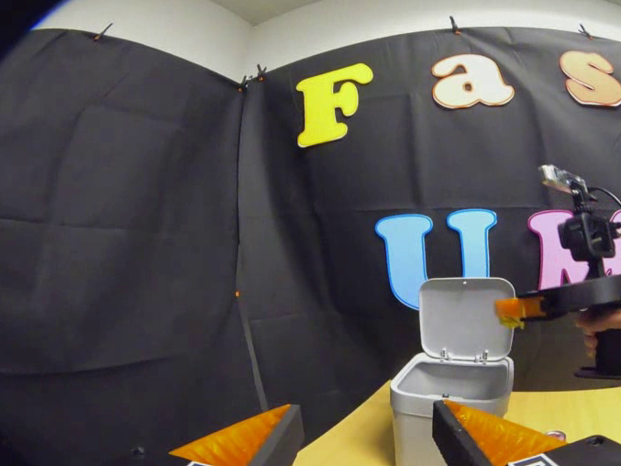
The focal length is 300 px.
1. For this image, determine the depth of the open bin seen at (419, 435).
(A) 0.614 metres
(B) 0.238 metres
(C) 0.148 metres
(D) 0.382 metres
(D) 0.382 metres
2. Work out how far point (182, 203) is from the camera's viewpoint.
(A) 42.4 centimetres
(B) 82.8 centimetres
(B) 82.8 centimetres
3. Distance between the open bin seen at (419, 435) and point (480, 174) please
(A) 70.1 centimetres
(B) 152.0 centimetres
(A) 70.1 centimetres
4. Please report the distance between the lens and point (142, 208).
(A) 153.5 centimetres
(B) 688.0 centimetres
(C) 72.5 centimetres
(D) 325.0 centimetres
(C) 72.5 centimetres
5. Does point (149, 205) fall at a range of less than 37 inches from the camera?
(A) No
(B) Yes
(B) Yes
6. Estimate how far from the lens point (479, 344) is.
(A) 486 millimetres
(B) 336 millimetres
(A) 486 millimetres
